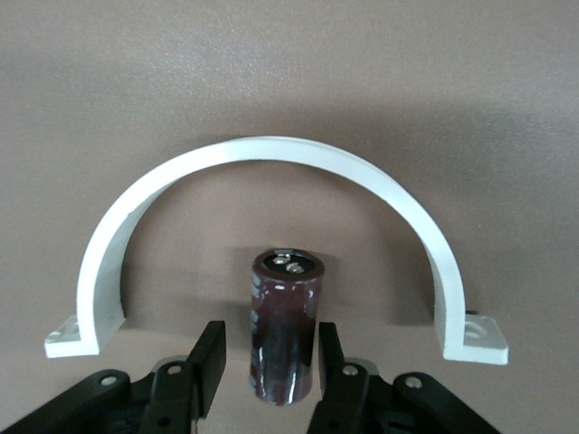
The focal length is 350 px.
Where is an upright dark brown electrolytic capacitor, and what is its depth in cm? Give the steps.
Position in the image: (285, 325)
Edges: (282, 405), (289, 249)
Size in the image = √((289 − 282)² + (405 − 249)²) = 156 px
True size ≈ 6.6 cm
Distance = focal length × true size ÷ size in the image = 350 × 6.6 ÷ 156 = 14.8 cm
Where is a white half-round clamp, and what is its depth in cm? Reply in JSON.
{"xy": [261, 149], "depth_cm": 12.4}
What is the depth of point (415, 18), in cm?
12.8
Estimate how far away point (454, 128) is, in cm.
13.8
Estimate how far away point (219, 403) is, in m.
0.188
